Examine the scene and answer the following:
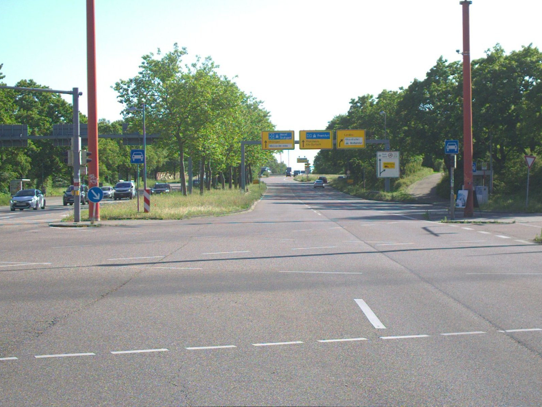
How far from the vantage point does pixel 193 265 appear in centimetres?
2138

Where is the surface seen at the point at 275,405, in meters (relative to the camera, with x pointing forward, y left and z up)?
(8.41, -0.03, -1.45)

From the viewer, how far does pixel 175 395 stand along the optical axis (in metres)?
8.67

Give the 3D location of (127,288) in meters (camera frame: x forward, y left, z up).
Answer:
(17.10, 2.11, -1.24)

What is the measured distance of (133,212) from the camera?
49756 millimetres

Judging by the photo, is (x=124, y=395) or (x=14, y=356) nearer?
(x=124, y=395)

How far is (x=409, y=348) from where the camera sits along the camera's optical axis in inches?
443

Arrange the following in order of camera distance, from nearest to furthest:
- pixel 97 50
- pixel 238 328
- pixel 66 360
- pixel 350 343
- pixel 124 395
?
1. pixel 124 395
2. pixel 66 360
3. pixel 350 343
4. pixel 238 328
5. pixel 97 50

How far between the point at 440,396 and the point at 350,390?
0.71 metres

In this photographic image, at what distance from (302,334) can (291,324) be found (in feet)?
3.04

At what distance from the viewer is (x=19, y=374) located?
964cm

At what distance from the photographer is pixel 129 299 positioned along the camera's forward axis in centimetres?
1554

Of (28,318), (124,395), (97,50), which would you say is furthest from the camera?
(97,50)

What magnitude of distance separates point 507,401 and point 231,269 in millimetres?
12427

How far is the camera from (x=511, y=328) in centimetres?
1277

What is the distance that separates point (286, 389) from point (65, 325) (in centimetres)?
446

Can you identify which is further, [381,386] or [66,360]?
[66,360]

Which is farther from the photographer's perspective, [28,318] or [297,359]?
[28,318]

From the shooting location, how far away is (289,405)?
830cm

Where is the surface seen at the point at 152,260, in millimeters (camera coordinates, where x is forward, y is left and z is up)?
(23208, 2362, -1131)

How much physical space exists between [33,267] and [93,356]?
35.0 feet

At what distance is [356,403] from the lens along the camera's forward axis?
8.45 m

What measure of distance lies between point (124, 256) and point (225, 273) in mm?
5167
